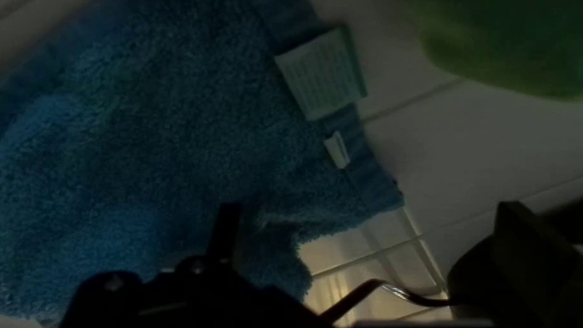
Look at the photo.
Which is farther from the spot the photo was taken from, the spot at (437, 288) or the blue towel seen at (146, 138)? Tell me briefly.
Answer: The spot at (437, 288).
Range to the spot at (402, 32)? (Unit: cm) Tell me briefly.
Answer: 17.2 cm, roughly.
what is distance between the blue towel seen at (146, 138) and the spot at (304, 41)
(Unit: cm) Tell me briefly.
Answer: Close to 6.9 cm.
How far back from the lens is the spot at (313, 297)? (Unit: cm) Tell me briefly.
Answer: 32.6 cm from the camera.
